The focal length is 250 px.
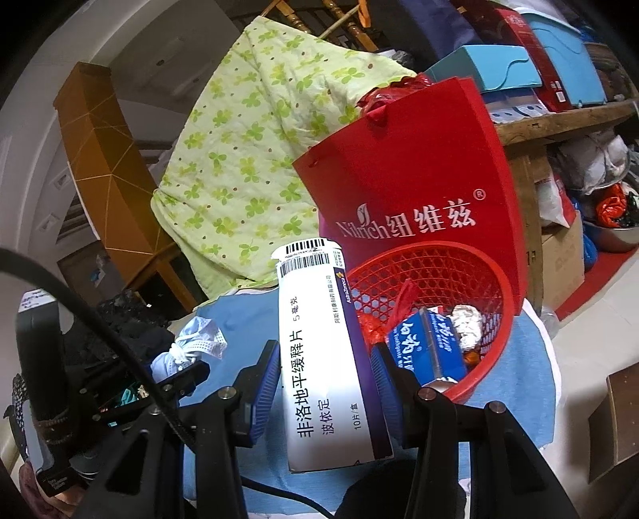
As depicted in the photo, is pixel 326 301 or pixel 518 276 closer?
pixel 326 301

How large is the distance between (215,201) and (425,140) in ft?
3.912

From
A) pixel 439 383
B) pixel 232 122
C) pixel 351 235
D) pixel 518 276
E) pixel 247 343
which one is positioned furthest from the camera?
pixel 232 122

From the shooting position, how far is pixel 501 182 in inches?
7.96

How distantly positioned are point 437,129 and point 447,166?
4.4 centimetres

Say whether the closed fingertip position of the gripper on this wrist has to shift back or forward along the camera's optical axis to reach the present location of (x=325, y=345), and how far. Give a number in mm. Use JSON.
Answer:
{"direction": "back", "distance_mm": 21}

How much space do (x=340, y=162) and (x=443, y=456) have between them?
0.335 m

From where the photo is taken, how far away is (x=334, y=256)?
0.141 meters

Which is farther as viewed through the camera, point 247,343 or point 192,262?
point 192,262

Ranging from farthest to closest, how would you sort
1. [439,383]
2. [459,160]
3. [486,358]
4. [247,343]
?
[247,343]
[459,160]
[439,383]
[486,358]

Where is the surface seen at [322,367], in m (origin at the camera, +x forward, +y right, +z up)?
(0.103, 0.000, -0.038)

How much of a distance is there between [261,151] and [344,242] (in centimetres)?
88.2

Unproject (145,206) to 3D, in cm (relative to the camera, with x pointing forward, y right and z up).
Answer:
(113.3, -105.9, 44.8)

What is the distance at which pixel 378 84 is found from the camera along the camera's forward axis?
1.575 feet

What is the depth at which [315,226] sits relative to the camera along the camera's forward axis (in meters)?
1.084

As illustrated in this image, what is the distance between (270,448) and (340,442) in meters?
0.316

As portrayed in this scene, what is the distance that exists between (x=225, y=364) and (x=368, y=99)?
768 mm

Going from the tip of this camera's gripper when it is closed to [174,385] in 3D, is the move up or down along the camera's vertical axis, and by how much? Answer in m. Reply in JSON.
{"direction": "down", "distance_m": 0.041}

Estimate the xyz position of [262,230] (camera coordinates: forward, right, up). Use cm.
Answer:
(116.9, -30.2, 25.0)

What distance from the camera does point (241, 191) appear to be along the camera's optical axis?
3.746 ft

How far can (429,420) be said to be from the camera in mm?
62

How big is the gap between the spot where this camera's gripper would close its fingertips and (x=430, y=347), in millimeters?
129

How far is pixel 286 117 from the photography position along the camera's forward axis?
801 mm

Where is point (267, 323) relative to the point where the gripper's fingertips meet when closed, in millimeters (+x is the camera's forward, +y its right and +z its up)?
(587, -169, -92)

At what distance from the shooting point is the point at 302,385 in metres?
0.099

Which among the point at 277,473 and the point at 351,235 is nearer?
the point at 277,473

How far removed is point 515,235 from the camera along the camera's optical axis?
0.757 ft
